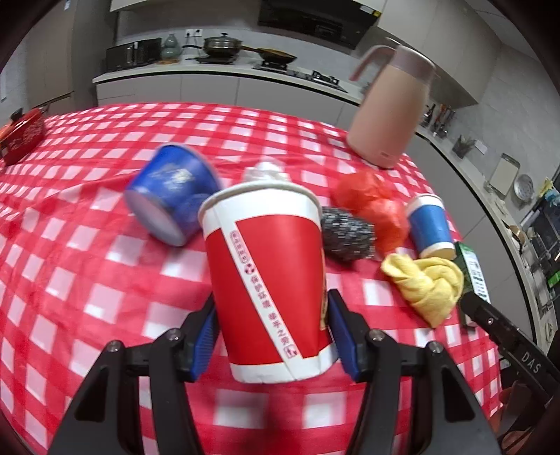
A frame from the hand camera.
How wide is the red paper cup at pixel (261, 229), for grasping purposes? 5.5 centimetres
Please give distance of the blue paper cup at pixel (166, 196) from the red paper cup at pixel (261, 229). 8.4 centimetres
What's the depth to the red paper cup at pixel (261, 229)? 9.2 centimetres
